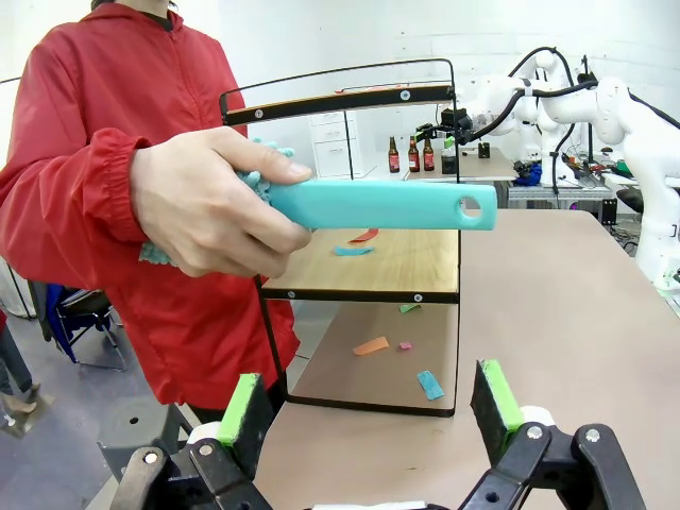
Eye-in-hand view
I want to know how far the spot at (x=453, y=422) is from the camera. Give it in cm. roughly 39.6 cm
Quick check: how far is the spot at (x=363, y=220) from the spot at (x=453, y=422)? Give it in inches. roughly 11.0 in
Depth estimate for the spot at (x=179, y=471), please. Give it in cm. roughly 8.9 cm
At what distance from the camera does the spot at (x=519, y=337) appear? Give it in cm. roughly 51.8 cm
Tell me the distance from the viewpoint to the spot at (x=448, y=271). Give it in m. roughly 0.379 m
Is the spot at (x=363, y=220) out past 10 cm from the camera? yep
